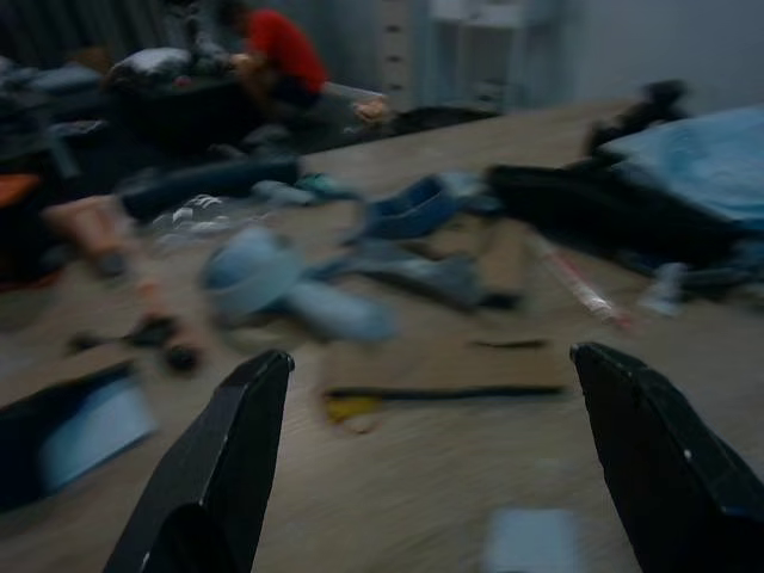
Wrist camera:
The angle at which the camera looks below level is 36 deg.
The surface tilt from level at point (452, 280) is 76 deg.
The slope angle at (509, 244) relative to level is 2 deg.
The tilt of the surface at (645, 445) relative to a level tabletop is 84 deg.
